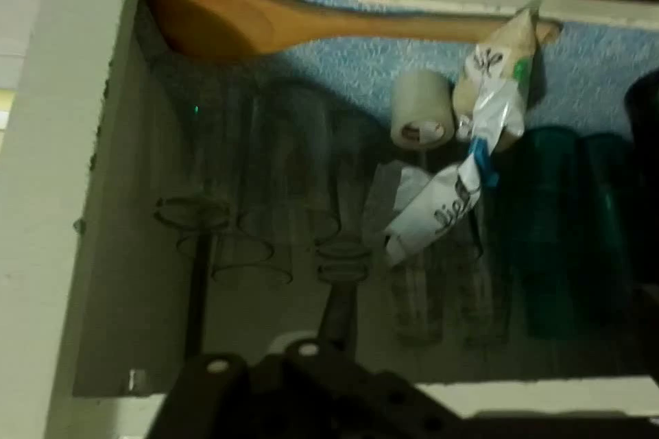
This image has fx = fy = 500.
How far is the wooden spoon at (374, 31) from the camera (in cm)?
39.0
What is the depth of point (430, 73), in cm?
44.6
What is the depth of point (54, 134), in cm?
27.1
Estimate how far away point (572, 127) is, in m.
0.548
